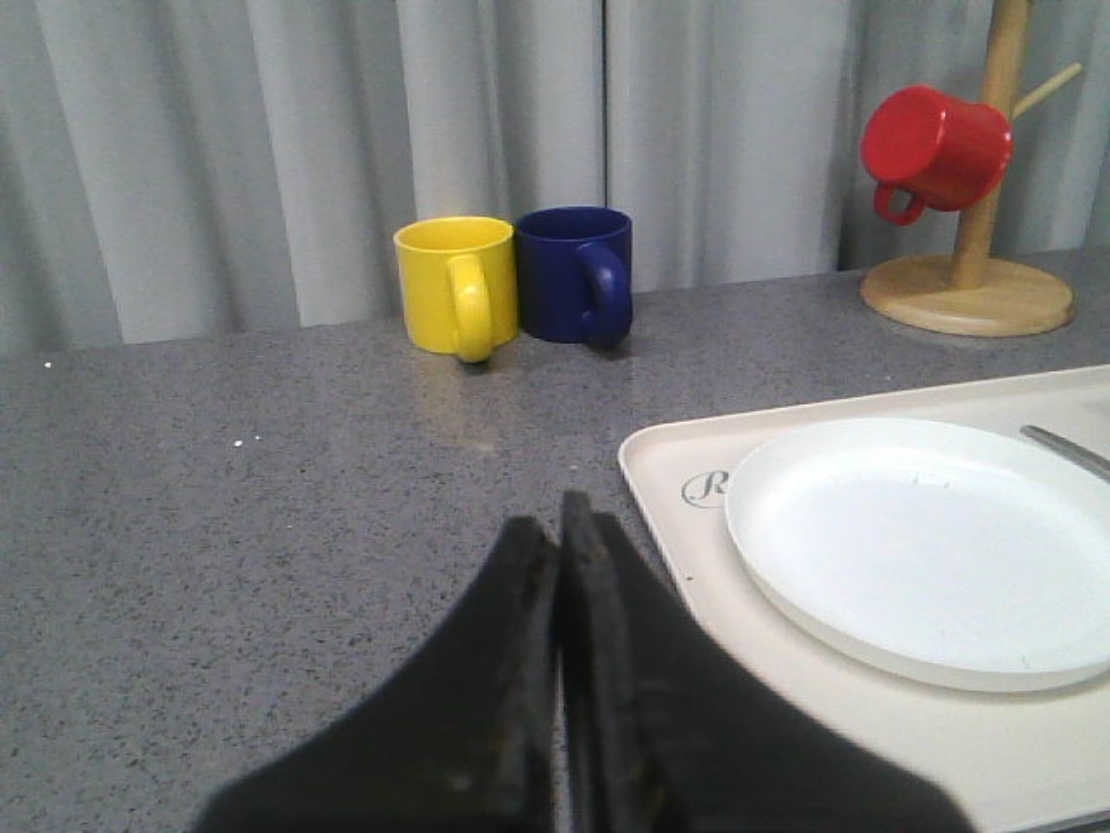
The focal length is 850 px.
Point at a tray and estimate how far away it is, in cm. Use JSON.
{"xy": [1024, 759], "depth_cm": 29.8}
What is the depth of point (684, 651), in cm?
7.9
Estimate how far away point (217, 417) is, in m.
0.560
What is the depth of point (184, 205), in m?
0.650
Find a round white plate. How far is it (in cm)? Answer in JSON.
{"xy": [939, 550], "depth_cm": 39.7}
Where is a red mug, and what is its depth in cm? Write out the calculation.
Position in the image: (933, 146)
Endpoints: (921, 85), (952, 210)
Apparent span = sqrt((952 - 921)**2 + (210 - 85)**2) = 129 px
Physical span ~ 8.9 cm
Depth = focal length * physical span / apparent span = 850 * 8.9 / 129 = 58.6 cm
